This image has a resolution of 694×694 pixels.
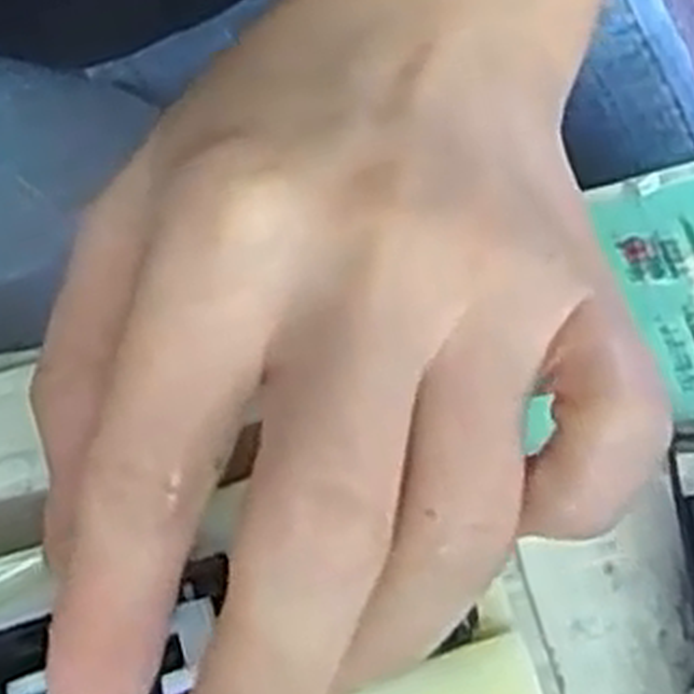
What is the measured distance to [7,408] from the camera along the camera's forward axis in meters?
0.23

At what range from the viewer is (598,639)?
0.22 metres

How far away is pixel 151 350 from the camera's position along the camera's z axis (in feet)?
0.56

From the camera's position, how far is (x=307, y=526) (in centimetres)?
14.6

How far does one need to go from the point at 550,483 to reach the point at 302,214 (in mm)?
48

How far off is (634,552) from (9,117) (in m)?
0.17

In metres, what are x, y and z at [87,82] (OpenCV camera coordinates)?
(-0.068, -0.069, 0.325)

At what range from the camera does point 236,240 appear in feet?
0.54

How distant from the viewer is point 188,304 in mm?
167

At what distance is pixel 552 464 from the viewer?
6.67 inches

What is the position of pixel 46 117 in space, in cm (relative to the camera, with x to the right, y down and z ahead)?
(-7.2, -5.5, 30.1)

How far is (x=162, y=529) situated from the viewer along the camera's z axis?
17.3 centimetres

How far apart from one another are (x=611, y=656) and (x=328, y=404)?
0.09m

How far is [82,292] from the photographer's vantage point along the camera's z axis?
0.20m

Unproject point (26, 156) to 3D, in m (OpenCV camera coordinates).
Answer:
(-0.074, -0.044, 0.291)
